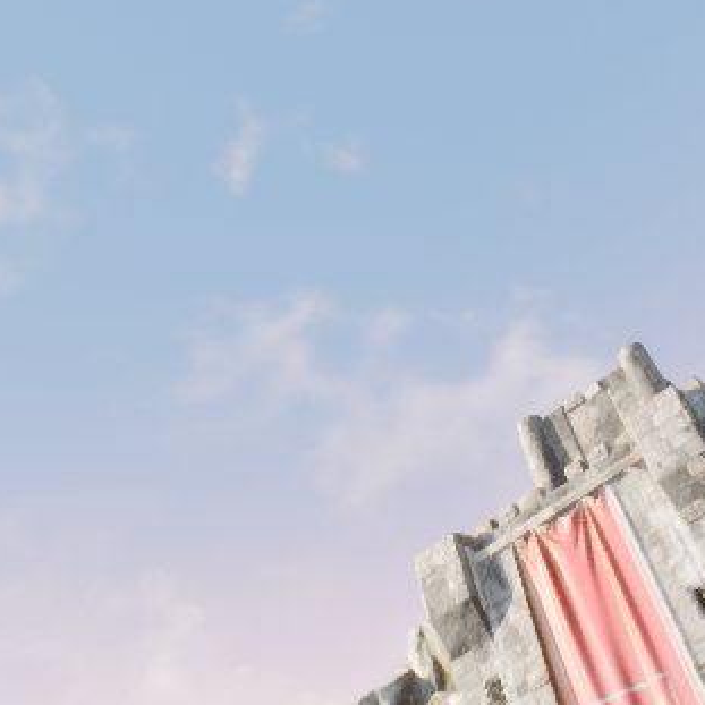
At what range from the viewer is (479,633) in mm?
19198

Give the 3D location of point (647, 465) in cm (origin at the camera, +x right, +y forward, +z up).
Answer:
(737, 1707, -285)

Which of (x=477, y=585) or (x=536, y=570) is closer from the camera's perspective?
(x=536, y=570)

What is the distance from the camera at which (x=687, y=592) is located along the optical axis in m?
15.5

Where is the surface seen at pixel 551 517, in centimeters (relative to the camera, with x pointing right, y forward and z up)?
(539, 1880, -440)

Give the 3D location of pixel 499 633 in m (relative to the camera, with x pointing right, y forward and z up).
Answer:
(3.98, 18.87, -7.30)

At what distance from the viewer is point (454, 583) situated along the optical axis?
65.2 feet

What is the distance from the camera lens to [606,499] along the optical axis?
57.9ft

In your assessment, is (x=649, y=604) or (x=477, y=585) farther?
(x=477, y=585)

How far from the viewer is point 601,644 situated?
16.4 metres

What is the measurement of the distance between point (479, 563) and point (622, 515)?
454 cm

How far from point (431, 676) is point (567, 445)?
8.87m

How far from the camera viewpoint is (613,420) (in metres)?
24.2

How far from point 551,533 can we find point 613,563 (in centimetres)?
190

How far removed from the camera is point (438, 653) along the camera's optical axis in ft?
82.4

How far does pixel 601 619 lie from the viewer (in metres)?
16.7

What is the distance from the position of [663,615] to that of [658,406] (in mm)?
4788

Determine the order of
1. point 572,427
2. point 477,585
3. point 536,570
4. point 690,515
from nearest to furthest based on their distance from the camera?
point 690,515 < point 536,570 < point 477,585 < point 572,427

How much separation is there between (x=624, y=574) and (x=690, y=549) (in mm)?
1722

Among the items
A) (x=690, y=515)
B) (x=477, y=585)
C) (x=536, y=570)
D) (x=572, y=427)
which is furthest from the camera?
(x=572, y=427)

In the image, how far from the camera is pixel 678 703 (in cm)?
1483

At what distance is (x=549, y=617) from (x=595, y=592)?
1.41 metres
